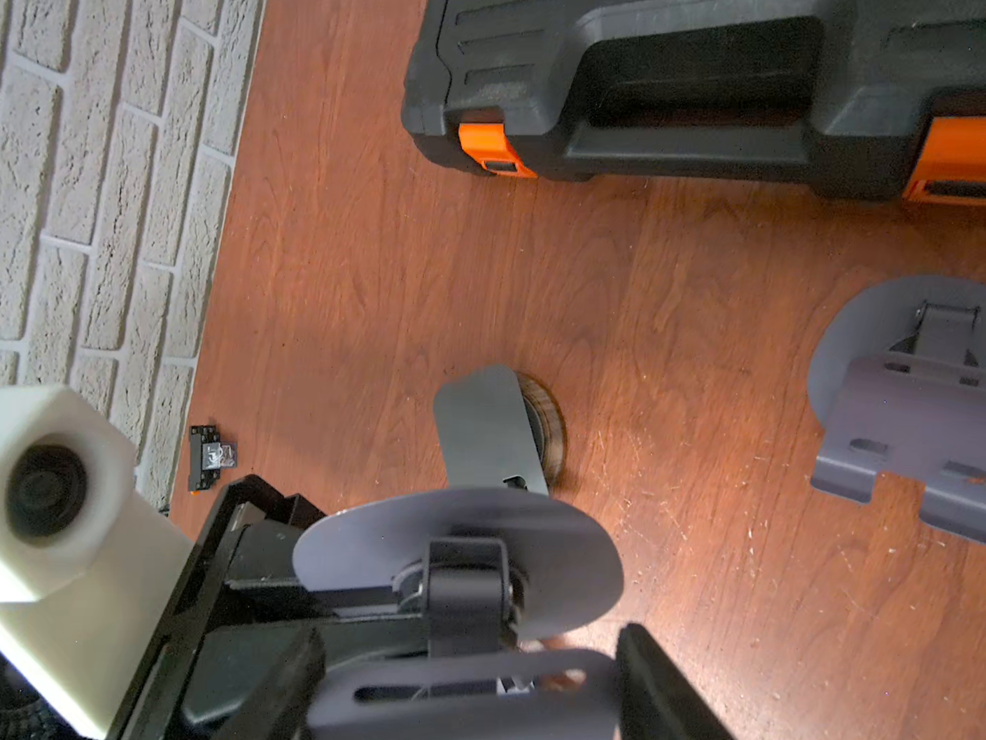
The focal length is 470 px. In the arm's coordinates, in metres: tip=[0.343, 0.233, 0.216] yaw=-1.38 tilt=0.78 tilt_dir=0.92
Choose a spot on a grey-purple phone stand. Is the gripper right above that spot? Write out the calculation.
Grey-purple phone stand: at (942, 368)
Where the gripper would land: (476, 655)
Error right in the picture: about 0.095 m
Error up in the picture: about 0.061 m
Picture right, in the arm's axes = (cos(yaw), sin(yaw)) = (cos(-1.38), sin(-1.38)) = (0.190, -0.982)
Picture up, in the arm's axes = (-sin(yaw), cos(yaw)) = (0.982, 0.190)
Move = error right * picture right + error up * picture up = 0.095 * (0.190, -0.982) + 0.061 * (0.982, 0.190) = (0.078, -0.082) m
New position = tip + move = (0.343, 0.233) + (0.078, -0.082) = (0.421, 0.151) m
Distance to move = sqrt(0.078^2 + (-0.082)^2) = 0.113 m
Lined up (within 0.02 m)? 0.113 >= 0.02, so no
